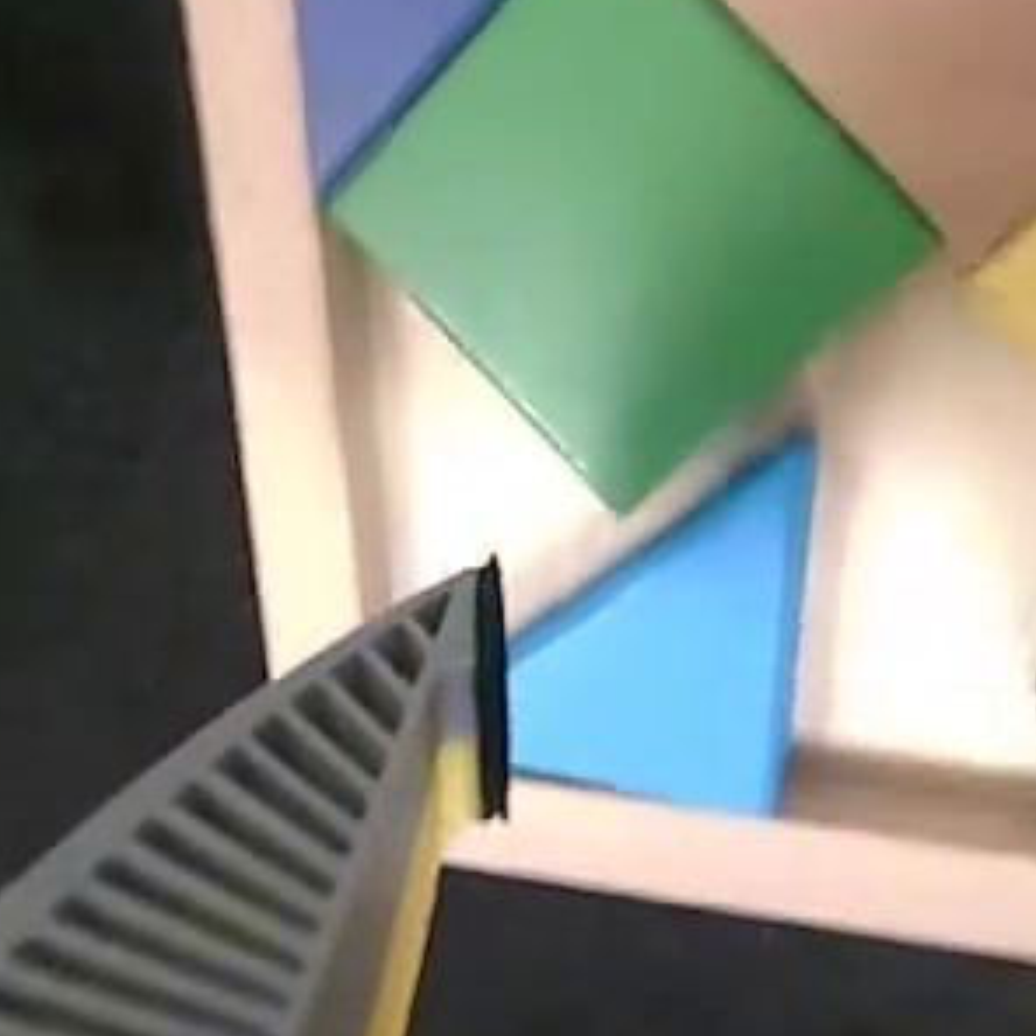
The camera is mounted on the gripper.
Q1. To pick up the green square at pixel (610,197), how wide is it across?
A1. About 38 mm.

